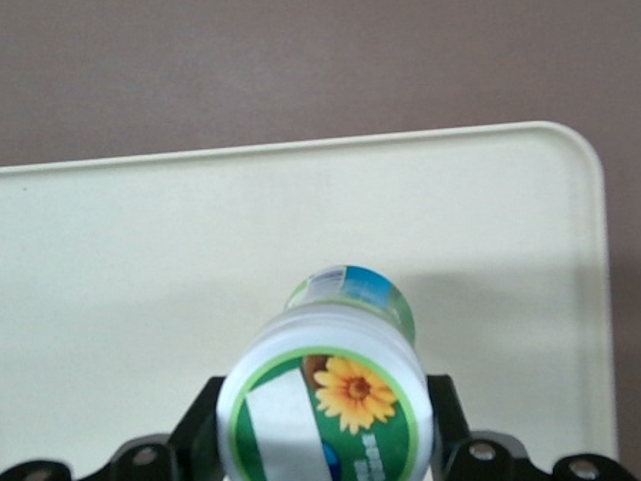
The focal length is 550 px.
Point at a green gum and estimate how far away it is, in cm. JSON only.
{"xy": [327, 436], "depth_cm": 13.1}
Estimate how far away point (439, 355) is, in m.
0.315
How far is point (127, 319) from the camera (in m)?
0.324
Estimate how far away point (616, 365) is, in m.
0.312
